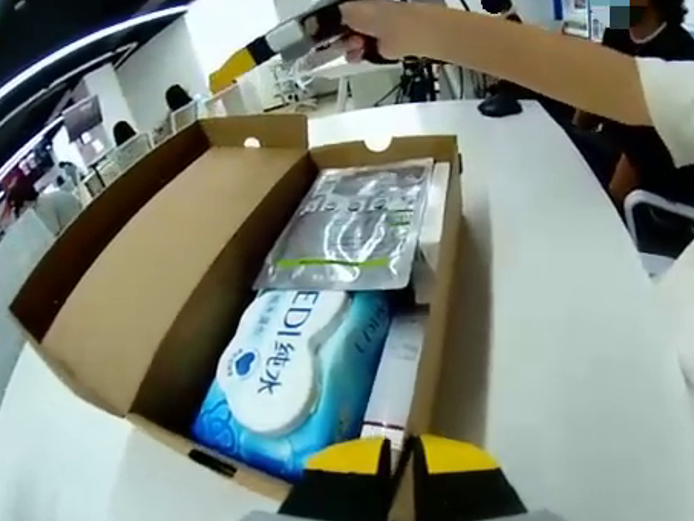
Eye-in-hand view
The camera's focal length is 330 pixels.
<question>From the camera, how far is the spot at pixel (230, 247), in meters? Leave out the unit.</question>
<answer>0.235</answer>
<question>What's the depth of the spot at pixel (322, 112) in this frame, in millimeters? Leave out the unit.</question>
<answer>3485</answer>
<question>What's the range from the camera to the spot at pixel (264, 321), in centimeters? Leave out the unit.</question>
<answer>20.2</answer>
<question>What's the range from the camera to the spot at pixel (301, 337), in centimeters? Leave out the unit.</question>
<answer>18.2</answer>
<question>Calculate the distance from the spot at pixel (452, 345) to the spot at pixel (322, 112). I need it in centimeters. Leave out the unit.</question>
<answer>374.6</answer>
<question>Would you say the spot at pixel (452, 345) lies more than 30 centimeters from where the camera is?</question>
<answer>no</answer>
